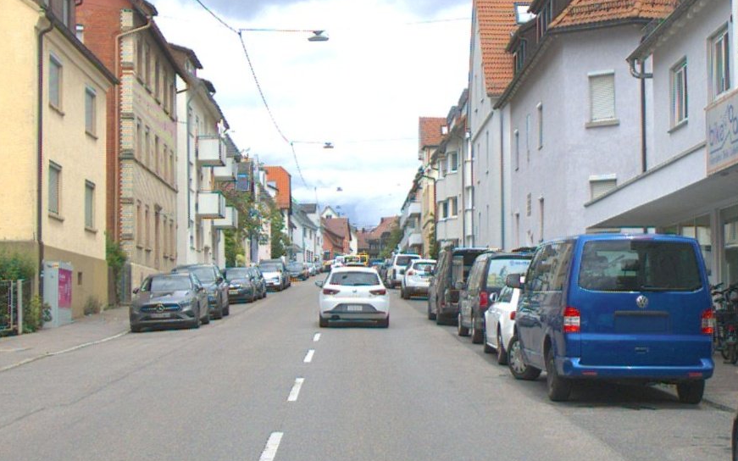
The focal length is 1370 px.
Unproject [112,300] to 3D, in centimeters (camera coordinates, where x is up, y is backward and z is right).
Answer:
(-231, -4726, -885)

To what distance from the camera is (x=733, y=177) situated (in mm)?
20906

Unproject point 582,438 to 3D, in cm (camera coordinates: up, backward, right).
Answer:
(-182, -1247, 195)

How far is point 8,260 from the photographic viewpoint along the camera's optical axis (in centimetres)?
3514

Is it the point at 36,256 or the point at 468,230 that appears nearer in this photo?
the point at 36,256

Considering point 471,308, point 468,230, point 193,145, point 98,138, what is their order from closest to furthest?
1. point 471,308
2. point 98,138
3. point 193,145
4. point 468,230

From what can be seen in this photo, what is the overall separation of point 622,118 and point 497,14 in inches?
990

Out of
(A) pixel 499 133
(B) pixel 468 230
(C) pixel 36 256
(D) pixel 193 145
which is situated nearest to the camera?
(C) pixel 36 256

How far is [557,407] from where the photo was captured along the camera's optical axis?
611 inches

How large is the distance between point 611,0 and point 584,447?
102 ft

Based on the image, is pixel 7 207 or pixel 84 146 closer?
pixel 7 207

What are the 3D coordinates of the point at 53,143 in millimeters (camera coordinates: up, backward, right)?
(2307, -38407, -8796)

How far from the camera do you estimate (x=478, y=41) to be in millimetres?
66491

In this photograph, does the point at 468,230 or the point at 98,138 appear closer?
the point at 98,138

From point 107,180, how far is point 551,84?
49.9 ft

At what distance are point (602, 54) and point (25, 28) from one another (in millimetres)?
16459

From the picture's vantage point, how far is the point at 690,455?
11474 mm

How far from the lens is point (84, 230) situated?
140 feet

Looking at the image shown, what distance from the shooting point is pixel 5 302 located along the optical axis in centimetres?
3529

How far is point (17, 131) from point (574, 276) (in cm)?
2374

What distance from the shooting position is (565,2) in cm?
4341

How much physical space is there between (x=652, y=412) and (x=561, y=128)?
27588 mm

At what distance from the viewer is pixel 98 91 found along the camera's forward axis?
147 feet
